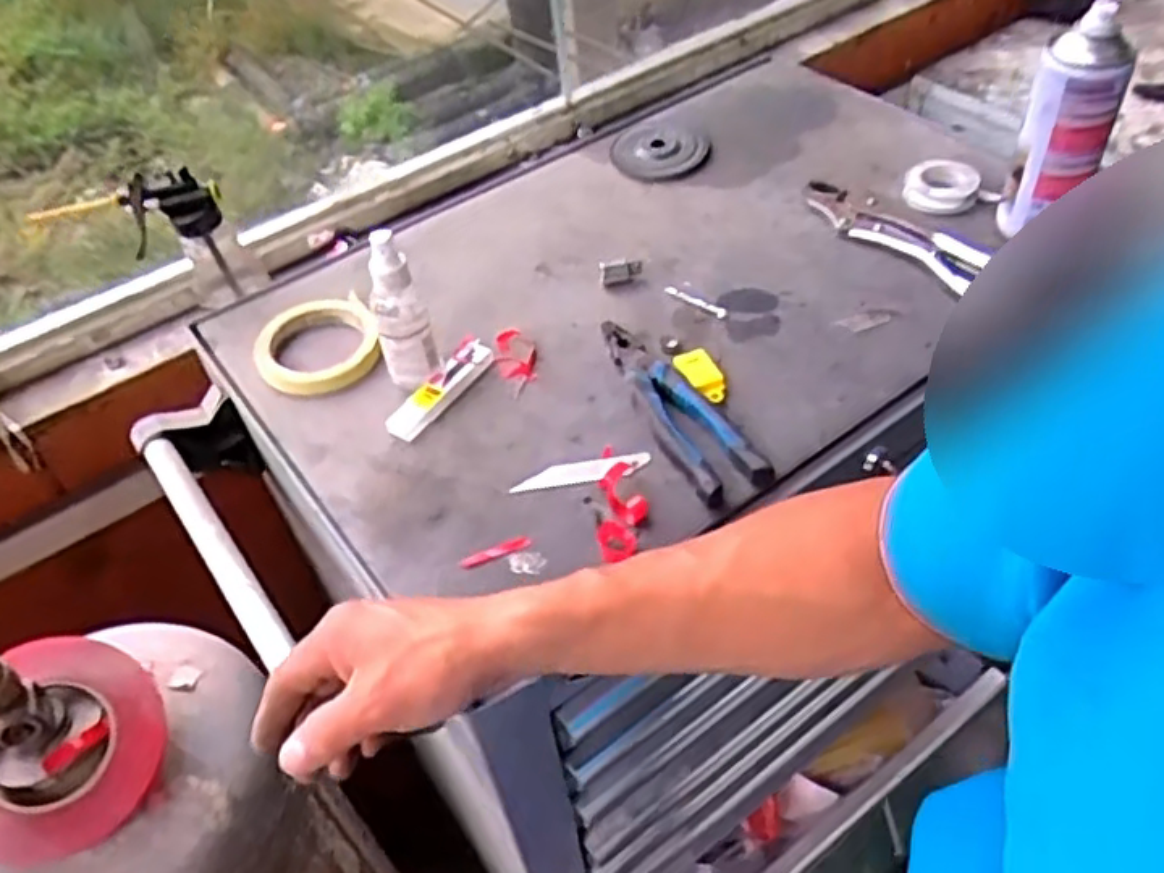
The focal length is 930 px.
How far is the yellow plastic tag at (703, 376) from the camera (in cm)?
70.2
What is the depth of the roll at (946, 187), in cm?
83.2
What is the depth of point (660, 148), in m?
0.931
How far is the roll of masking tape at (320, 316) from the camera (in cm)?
76.0
